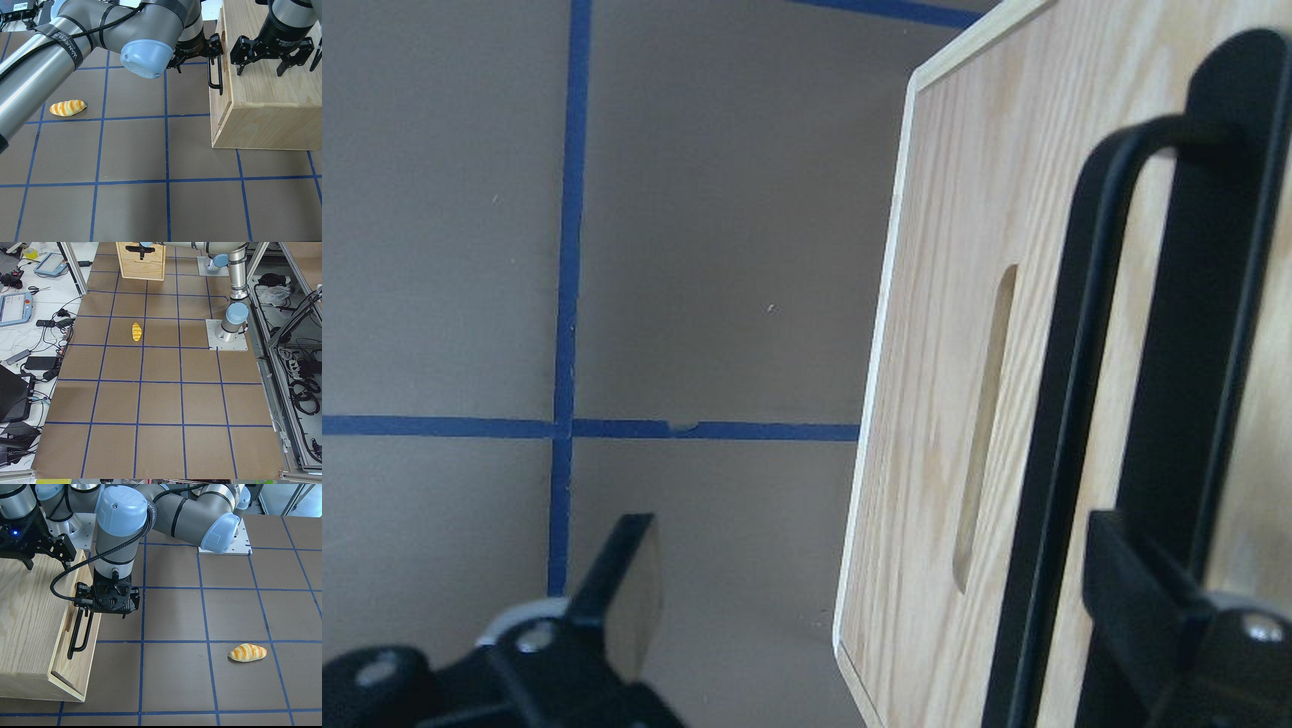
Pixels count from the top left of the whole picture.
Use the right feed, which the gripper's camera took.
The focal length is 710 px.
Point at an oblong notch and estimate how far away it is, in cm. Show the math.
Pixel: (986, 425)
Endpoints: (957, 587), (1009, 266)
Apparent size = sqrt((1009 - 957)^2 + (587 - 266)^2) = 325 px
Real size ≈ 12.1 cm
Depth = focal length * real size / apparent size = 710 * 12.1 / 325 = 26.4 cm
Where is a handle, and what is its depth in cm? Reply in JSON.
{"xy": [1171, 302], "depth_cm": 15.4}
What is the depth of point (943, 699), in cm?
26.6
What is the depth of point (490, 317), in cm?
36.0
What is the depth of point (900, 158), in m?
0.390
